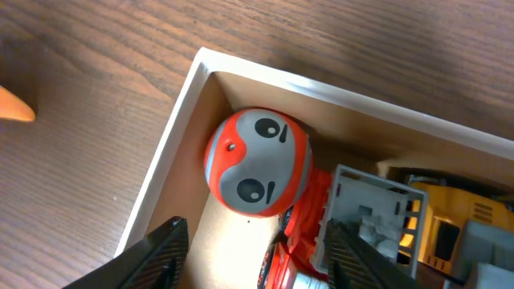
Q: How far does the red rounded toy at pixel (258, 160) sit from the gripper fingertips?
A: ~3.5 centimetres
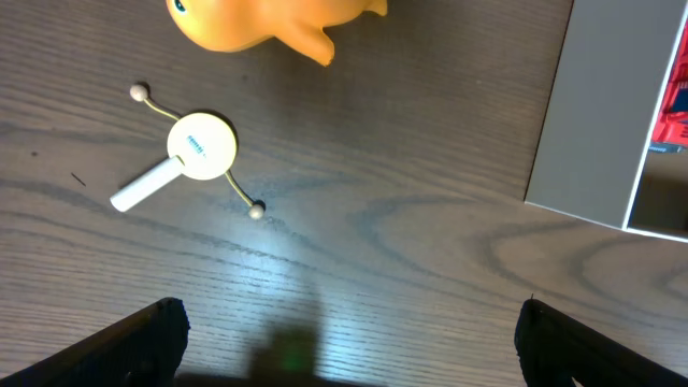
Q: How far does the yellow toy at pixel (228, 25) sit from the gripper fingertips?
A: ~19.1 centimetres
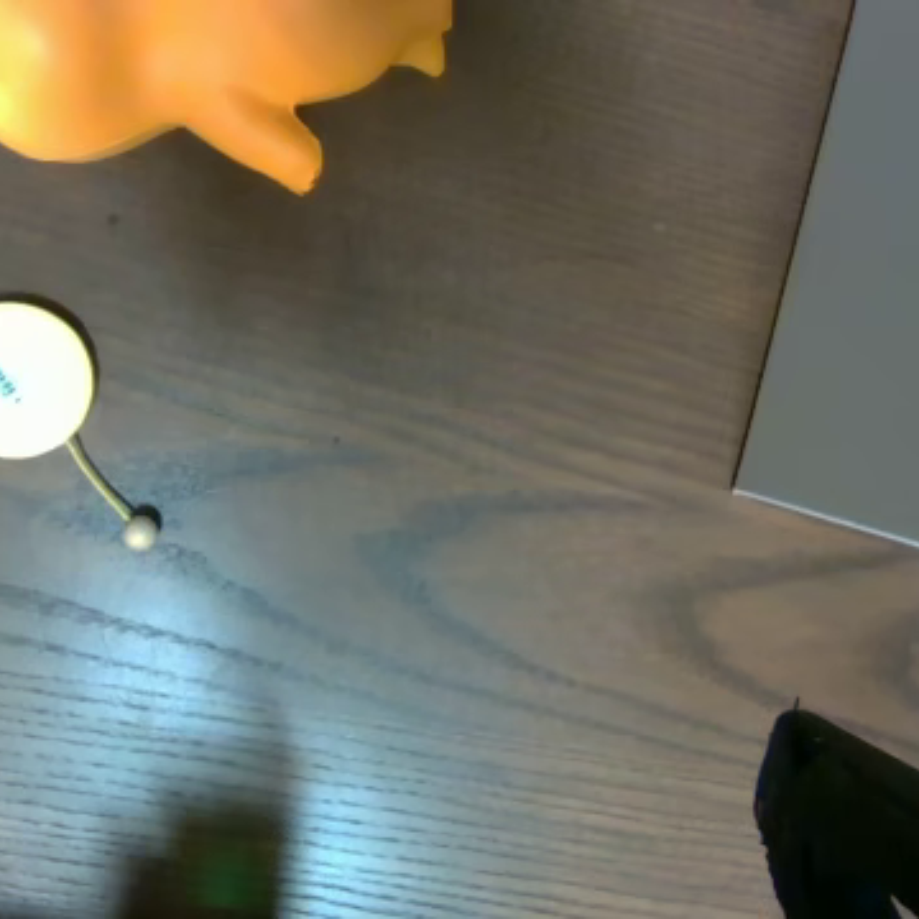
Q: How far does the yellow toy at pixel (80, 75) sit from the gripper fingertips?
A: ~18.8 centimetres
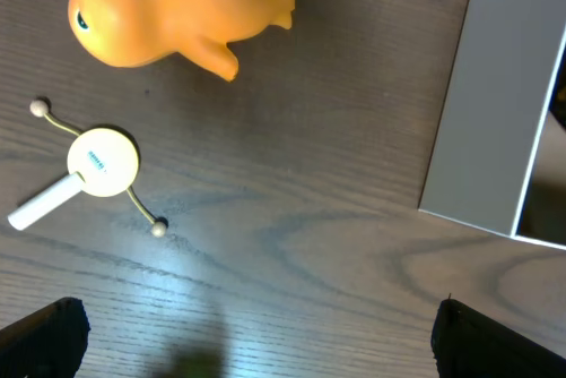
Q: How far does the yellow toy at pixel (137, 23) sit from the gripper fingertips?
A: ~18.7 centimetres
